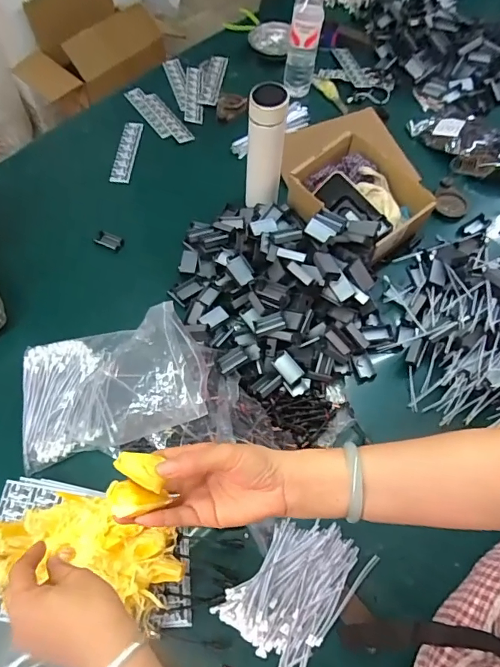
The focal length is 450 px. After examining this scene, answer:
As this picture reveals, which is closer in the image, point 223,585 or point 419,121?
point 223,585

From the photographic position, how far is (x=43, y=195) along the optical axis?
3.080 feet

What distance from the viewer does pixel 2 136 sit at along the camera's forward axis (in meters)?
1.926

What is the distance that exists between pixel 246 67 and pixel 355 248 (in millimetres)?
615

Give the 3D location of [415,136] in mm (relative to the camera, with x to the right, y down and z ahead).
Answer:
(349, -416, 1068)

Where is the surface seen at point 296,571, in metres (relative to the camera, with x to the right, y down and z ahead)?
(0.063, 0.329, 0.592)

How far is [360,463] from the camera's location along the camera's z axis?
15.26 inches

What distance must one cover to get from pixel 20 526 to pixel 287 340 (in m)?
0.475

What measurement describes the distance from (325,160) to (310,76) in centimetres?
29.8

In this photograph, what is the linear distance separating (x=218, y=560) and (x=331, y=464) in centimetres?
32.7

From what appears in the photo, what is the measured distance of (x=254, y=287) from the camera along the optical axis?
77.2 centimetres

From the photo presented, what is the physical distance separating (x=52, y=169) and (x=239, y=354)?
58.4cm

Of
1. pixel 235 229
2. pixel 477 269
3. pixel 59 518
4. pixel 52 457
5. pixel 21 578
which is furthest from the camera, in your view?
pixel 235 229

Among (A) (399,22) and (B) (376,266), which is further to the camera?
(A) (399,22)

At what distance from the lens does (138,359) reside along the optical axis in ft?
2.415

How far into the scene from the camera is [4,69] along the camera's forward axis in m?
1.876

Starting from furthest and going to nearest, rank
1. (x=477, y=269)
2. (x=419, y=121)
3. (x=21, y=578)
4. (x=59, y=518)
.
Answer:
1. (x=419, y=121)
2. (x=477, y=269)
3. (x=59, y=518)
4. (x=21, y=578)

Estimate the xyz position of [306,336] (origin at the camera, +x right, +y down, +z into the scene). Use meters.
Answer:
(0.093, 0.010, 0.774)

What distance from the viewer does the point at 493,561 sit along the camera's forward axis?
47.4 centimetres

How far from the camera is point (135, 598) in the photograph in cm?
51.8

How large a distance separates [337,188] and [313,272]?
0.707 feet

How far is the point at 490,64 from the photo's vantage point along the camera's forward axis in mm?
1140

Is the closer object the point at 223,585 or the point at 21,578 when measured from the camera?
the point at 21,578
